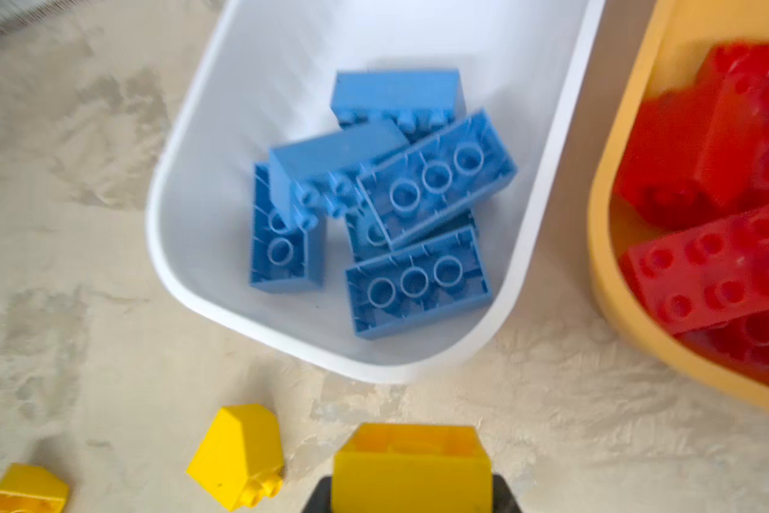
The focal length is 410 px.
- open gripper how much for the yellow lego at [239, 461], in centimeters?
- My estimate is 4.2 centimeters.
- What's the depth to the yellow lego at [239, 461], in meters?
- The depth is 0.181 meters.
